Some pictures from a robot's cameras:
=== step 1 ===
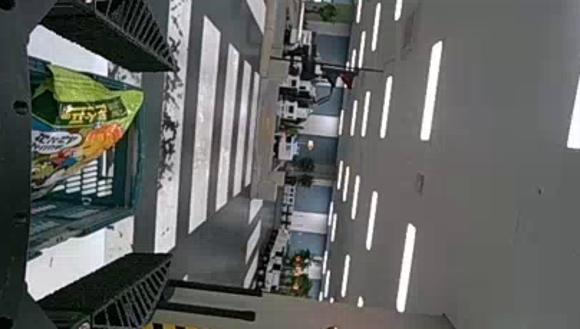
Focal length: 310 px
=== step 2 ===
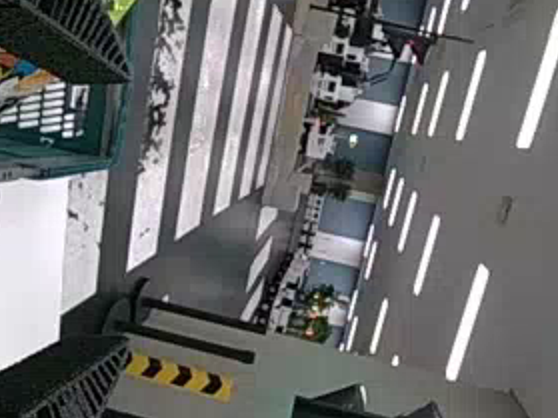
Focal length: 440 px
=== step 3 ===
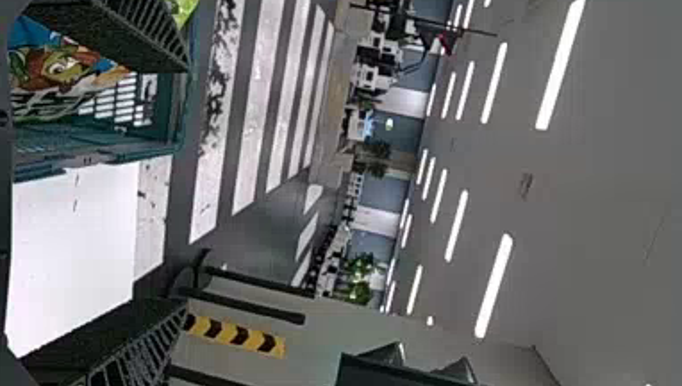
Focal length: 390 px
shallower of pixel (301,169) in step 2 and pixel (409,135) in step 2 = pixel (301,169) in step 2
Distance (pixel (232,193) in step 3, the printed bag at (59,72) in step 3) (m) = 2.99
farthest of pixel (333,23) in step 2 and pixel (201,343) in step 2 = pixel (333,23) in step 2
